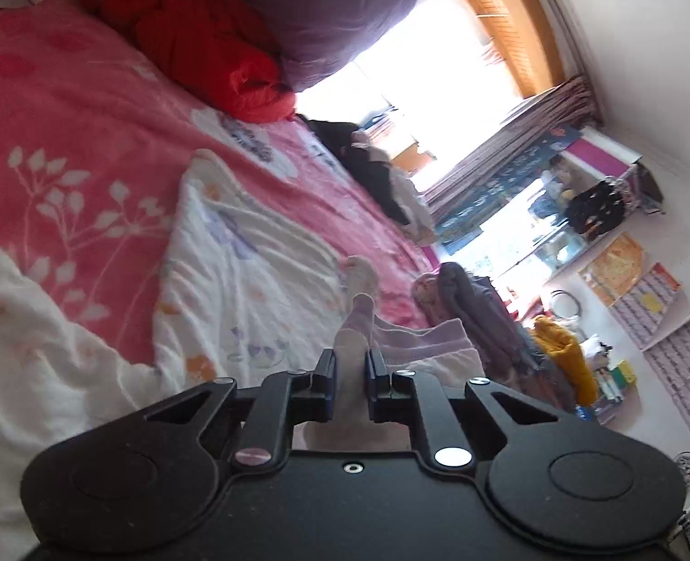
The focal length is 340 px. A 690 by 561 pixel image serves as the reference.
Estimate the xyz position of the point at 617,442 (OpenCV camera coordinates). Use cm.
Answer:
(6.0, 3.6, 5.1)

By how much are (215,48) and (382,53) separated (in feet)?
10.414

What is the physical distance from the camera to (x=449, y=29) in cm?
262.2

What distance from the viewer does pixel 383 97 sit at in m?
3.085

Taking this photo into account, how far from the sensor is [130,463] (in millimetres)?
51

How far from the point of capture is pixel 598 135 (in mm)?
1745

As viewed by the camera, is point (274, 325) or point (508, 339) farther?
point (508, 339)

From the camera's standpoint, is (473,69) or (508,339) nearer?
(508,339)

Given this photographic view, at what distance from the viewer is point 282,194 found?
410mm

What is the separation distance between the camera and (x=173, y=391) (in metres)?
0.122

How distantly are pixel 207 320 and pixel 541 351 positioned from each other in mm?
637

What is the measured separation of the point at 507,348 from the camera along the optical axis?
1.995 ft

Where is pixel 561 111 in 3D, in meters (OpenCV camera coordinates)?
(1.637, -1.286, 1.963)

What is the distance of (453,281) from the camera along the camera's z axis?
62.2 centimetres

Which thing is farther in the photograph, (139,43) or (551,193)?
(551,193)

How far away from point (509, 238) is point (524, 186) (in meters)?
0.433

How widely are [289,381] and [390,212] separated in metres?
1.056

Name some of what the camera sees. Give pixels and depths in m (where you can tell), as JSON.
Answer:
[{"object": "pink bedspread", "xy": [78, 121]}, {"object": "garment", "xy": [243, 276], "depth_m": 0.223}]
